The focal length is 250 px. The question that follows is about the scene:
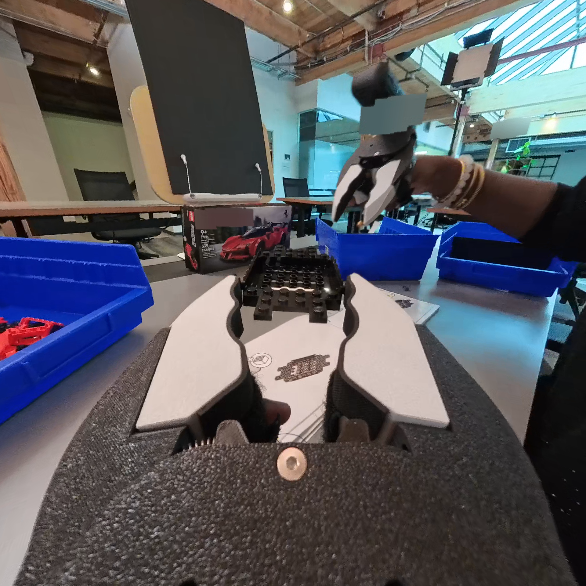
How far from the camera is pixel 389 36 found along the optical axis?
3769 mm

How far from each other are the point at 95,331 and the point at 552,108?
7938 millimetres

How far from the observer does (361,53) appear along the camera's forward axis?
418.9 cm

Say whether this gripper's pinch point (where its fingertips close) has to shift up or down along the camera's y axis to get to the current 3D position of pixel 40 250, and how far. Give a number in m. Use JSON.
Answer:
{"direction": "up", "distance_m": 0.046}

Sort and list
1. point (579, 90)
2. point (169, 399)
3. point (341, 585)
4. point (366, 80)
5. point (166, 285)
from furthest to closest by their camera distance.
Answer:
point (579, 90) → point (166, 285) → point (366, 80) → point (169, 399) → point (341, 585)

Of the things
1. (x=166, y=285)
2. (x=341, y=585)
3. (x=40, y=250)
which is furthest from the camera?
(x=166, y=285)

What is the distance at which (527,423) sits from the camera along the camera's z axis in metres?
0.21

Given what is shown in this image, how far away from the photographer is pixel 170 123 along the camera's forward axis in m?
0.54

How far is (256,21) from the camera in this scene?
380.6 centimetres

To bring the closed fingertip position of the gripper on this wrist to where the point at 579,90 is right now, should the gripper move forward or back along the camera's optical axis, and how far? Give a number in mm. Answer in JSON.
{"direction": "forward", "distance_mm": 4321}

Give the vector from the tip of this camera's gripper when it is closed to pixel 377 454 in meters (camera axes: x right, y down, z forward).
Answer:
(0.018, 0.042, -0.094)

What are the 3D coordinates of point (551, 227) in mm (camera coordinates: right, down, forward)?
(374, -94, 356)

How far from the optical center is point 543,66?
464.3cm

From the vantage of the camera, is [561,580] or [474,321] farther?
[474,321]

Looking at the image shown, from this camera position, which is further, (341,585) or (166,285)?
(166,285)

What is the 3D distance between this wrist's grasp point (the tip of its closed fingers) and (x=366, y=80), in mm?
283

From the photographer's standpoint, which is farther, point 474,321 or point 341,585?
point 474,321

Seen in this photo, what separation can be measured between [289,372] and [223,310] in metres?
0.18

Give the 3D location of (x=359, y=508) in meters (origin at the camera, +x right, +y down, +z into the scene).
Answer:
(0.012, 0.038, 0.044)

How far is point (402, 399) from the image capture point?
66 mm

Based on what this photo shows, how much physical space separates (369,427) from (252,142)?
771 millimetres

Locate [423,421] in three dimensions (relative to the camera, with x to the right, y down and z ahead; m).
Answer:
(0.032, 0.032, 0.061)

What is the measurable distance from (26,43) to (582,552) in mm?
7070

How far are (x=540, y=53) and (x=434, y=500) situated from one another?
24.799ft

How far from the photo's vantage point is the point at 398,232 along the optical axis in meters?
0.66

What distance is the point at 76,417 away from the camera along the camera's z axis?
0.20m

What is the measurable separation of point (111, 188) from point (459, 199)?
315.6 cm
